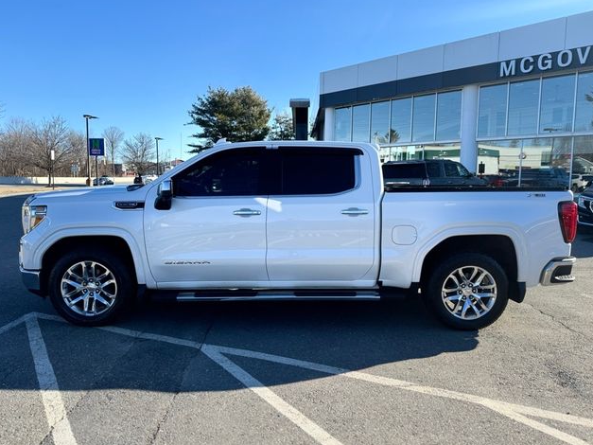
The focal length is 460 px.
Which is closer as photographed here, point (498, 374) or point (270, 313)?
point (498, 374)

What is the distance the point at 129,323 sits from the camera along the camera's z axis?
5047mm

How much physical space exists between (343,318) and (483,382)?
1.85m

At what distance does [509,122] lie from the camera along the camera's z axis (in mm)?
17623

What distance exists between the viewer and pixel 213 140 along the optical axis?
127ft

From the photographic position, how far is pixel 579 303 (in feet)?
19.5

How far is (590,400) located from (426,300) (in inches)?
67.9

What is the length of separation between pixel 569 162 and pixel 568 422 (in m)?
15.6

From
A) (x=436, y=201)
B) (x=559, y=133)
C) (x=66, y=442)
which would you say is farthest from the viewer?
(x=559, y=133)

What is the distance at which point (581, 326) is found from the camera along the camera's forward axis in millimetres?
5073

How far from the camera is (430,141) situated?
1988cm

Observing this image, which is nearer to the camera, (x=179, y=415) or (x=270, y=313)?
(x=179, y=415)

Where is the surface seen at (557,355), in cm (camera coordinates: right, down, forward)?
(244, 124, 427)

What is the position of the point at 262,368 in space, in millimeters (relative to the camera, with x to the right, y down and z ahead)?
(-293, 1259, 3937)

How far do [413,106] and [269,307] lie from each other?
1687 centimetres

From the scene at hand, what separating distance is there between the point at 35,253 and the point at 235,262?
209cm

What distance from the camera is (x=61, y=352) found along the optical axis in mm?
4259

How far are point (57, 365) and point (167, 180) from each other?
1968mm

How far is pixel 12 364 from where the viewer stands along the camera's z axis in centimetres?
399

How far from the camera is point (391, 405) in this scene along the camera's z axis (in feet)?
11.0

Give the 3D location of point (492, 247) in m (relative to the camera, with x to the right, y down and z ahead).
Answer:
(2.12, 0.27, 4.93)

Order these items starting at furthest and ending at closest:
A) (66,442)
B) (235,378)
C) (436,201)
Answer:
(436,201) → (235,378) → (66,442)

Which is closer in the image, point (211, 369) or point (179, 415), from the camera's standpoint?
point (179, 415)
